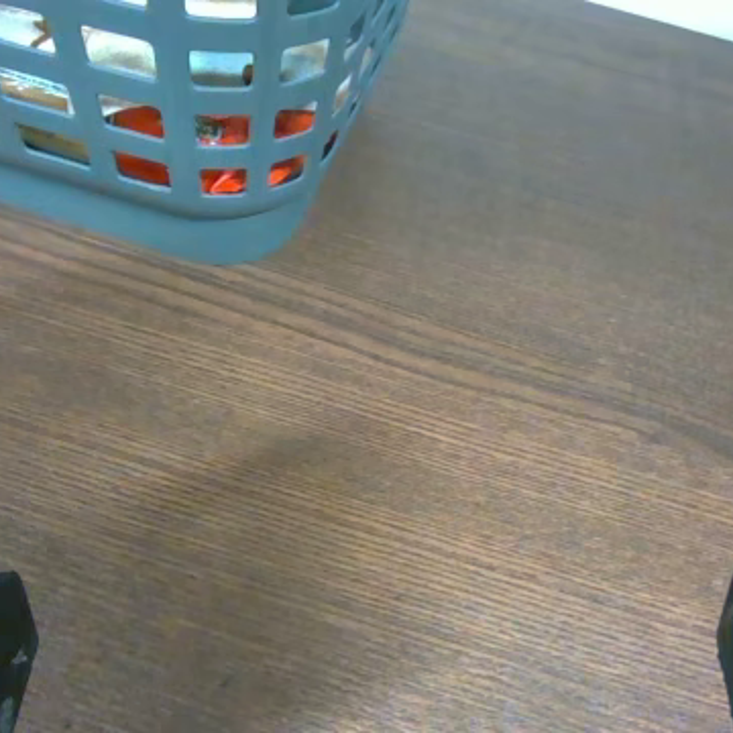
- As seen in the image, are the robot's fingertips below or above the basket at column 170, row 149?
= below
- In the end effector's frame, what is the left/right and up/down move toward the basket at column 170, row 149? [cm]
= left 7.3; up 4.5
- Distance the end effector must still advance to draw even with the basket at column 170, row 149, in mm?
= 160
